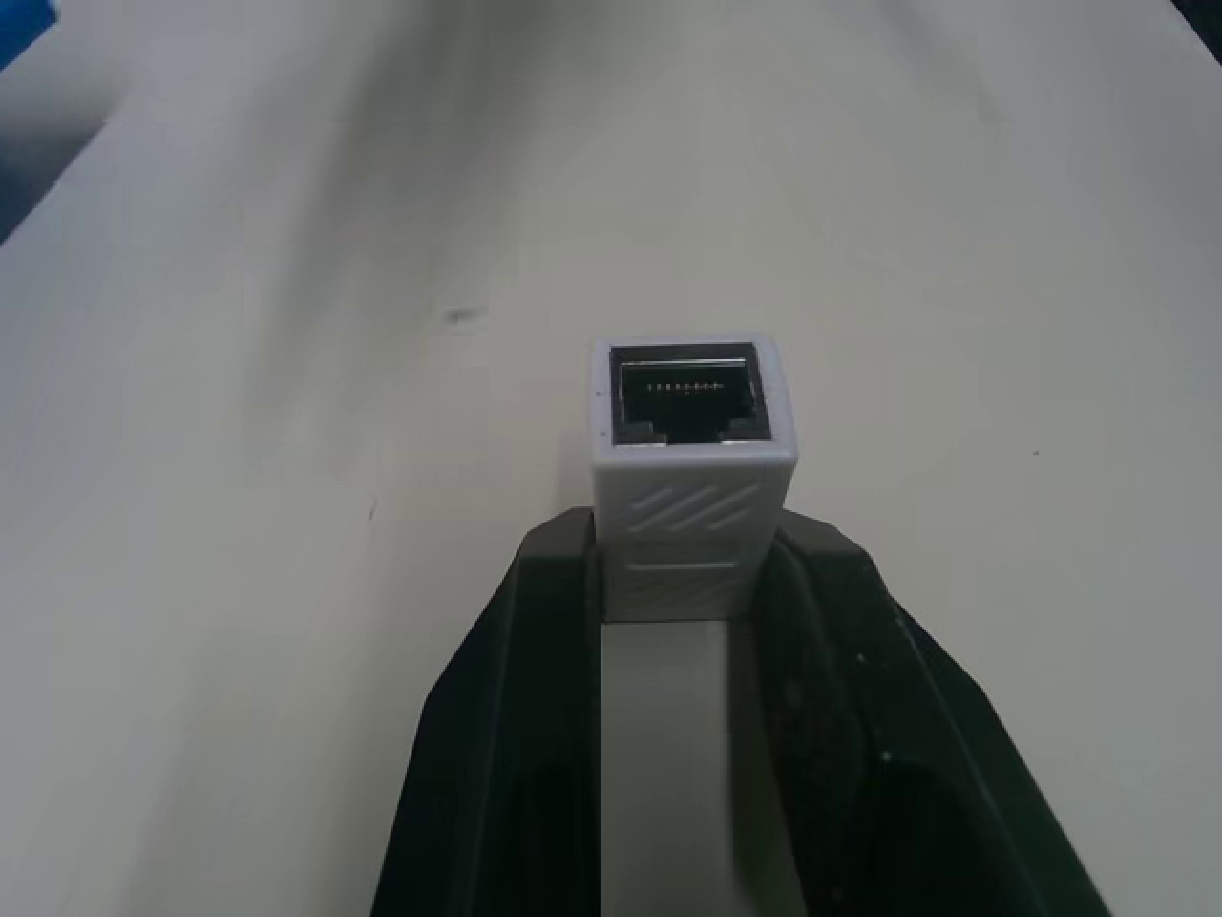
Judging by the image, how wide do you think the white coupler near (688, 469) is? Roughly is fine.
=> approximately 2 cm
